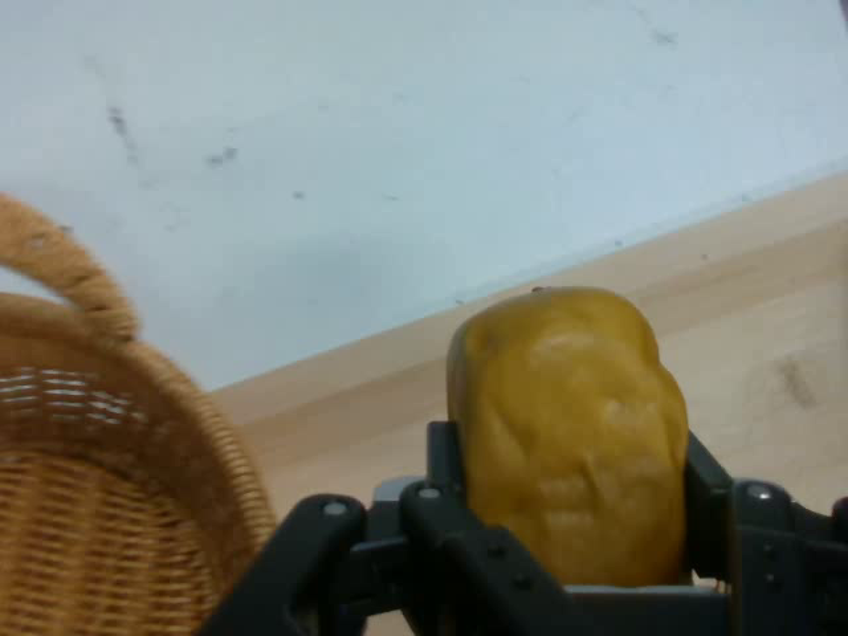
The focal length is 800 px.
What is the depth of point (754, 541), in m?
0.114
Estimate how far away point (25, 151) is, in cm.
40.6
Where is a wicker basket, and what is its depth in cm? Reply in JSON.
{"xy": [93, 492], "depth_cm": 33.3}
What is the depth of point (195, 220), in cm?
38.8
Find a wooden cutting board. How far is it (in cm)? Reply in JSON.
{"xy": [742, 319], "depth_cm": 35.0}
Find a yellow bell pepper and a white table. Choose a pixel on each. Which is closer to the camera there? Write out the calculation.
Yellow bell pepper: at (570, 424), depth ~ 14.9 cm
White table: at (399, 159), depth ~ 39.1 cm
Depths: 14.9 < 39.1
Answer: yellow bell pepper
